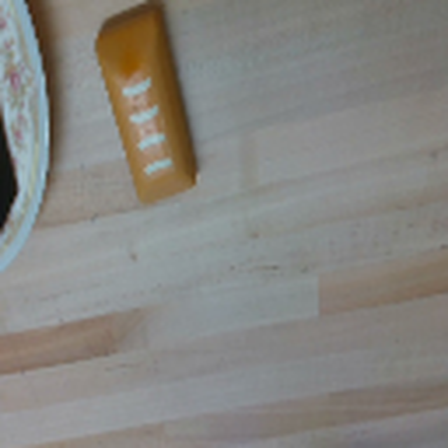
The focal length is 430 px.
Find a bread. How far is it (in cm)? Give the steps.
Location: (145, 103)
Edges: (113, 111), (181, 95)
Apparent size = sqrt((181 - 113)**2 + (111 - 95)**2) = 70 px
Actual size ~ 5.0 cm
Depth = focal length * actual size / apparent size = 430 * 5.0 / 70 = 30.7 cm
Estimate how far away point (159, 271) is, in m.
0.39
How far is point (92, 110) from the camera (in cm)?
33.5
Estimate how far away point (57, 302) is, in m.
0.40
